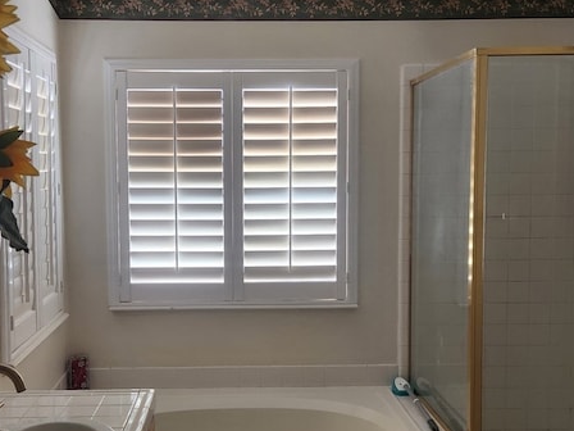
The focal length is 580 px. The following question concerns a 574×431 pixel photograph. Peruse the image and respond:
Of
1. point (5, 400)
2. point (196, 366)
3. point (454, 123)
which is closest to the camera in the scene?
point (5, 400)

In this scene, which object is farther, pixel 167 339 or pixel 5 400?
pixel 167 339

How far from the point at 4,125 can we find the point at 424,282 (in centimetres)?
194

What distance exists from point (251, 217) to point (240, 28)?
0.92 meters

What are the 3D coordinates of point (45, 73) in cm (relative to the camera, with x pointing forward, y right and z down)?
(249, -106, -62)

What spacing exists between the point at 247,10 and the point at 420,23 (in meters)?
0.85

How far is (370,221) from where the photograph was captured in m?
2.93

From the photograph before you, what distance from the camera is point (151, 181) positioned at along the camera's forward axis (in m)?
2.80

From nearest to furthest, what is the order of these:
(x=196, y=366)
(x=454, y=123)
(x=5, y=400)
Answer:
1. (x=5, y=400)
2. (x=454, y=123)
3. (x=196, y=366)

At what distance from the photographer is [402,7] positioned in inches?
114

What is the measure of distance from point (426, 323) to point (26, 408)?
1.82 meters

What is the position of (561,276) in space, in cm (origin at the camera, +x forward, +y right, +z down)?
(258, 119, 26)

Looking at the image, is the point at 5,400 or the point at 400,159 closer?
the point at 5,400

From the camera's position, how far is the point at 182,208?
2.81m

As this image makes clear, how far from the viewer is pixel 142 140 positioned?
279 cm

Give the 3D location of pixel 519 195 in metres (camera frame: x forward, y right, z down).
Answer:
(2.58, 1.01, -0.09)

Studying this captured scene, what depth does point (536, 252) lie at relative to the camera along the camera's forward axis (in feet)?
8.65

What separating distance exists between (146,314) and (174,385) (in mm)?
382

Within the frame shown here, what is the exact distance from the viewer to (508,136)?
8.16 feet

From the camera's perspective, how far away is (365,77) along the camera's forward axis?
9.50 ft

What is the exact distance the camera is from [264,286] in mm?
2879

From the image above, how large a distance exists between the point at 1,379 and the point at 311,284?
1475 mm
